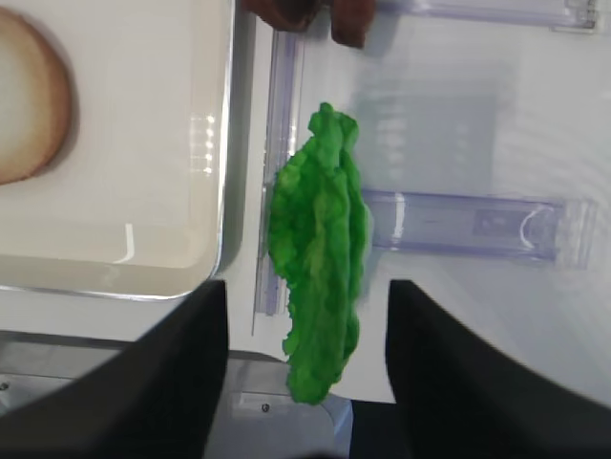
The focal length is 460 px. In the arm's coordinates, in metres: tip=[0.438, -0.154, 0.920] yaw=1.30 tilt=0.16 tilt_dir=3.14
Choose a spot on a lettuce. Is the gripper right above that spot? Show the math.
Lettuce: pixel (320, 259)
Spot straight below the gripper: (311, 254)
Error right in the image ≈ 0.003 m
Error up in the image ≈ -0.001 m
Image right, in the arm's axes = (cos(yaw), sin(yaw)) = (cos(1.30), sin(1.30)) = (0.267, 0.964)
Image up, in the arm's axes = (-sin(yaw), cos(yaw)) = (-0.964, 0.267)
Move = error right · image right + error up · image up = 0.003 · (0.267, 0.964) + (-0.001) · (-0.964, 0.267) = (0.002, 0.003) m
Target = tip + move = (0.438, -0.154) + (0.002, 0.003) = (0.440, -0.151) m
Distance to move = √(0.002² + 0.003²) = 0.004 m
Lined up (within 0.02 m)? 0.004 < 0.02, so yes
